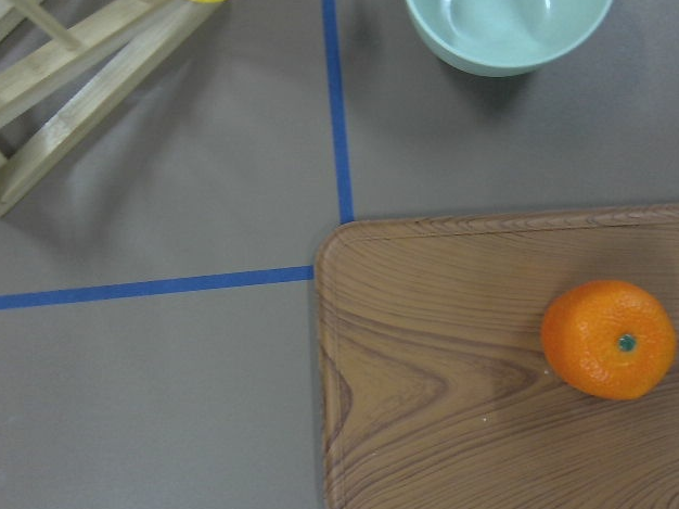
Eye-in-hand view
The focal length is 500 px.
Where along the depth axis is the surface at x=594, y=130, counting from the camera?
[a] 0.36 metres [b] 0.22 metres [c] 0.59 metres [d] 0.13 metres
[a]
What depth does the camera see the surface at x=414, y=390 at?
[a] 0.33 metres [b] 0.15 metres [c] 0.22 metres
[a]
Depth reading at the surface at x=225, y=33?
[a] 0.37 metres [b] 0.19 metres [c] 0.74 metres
[a]
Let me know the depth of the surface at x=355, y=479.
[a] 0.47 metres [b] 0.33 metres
[b]
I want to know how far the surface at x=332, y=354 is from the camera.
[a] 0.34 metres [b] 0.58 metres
[a]
